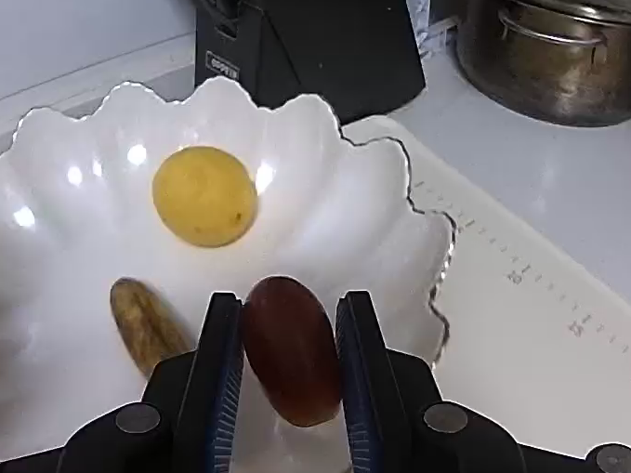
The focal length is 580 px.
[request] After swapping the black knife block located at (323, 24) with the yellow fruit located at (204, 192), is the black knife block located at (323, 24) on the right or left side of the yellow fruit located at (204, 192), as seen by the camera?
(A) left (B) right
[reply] A
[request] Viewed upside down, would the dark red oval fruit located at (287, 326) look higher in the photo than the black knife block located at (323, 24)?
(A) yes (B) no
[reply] A
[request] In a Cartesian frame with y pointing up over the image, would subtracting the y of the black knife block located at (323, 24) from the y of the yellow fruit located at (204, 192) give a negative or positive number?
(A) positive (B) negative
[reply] B
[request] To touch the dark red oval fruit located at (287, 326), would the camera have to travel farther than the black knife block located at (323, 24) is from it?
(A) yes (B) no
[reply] B
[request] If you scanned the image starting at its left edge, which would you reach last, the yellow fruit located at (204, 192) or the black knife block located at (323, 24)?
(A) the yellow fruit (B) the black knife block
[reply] B
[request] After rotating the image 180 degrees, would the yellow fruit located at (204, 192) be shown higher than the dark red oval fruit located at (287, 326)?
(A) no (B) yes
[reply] A
